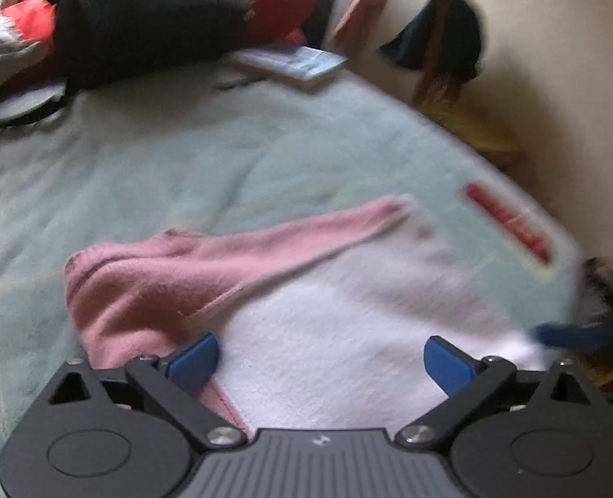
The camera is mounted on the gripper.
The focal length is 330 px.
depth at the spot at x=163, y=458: 4.9 cm
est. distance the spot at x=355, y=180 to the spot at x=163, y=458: 34.5 cm
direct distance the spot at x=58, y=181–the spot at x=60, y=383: 26.8 cm
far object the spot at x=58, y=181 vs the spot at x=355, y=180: The spot at x=355, y=180
